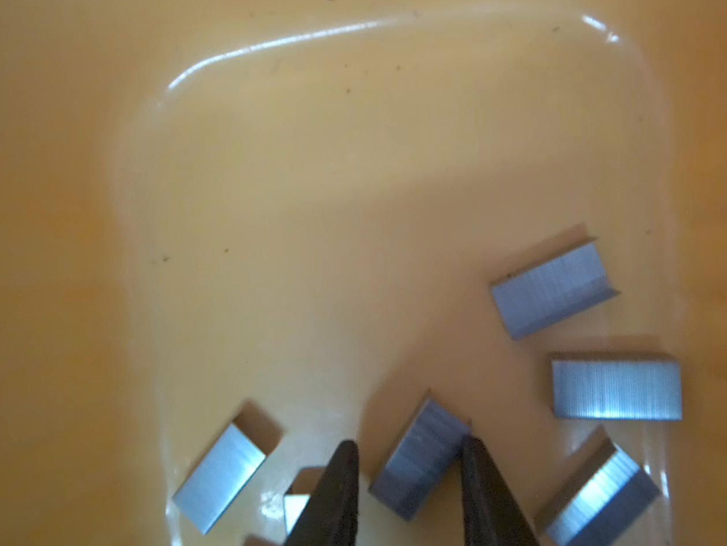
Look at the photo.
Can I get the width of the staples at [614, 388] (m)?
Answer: 0.013 m
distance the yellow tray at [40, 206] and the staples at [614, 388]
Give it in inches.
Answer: 5.3 in
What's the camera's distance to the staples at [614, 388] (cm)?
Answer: 8.7 cm
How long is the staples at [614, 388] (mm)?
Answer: 27 mm
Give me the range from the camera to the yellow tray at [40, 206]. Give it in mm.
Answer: 86 mm
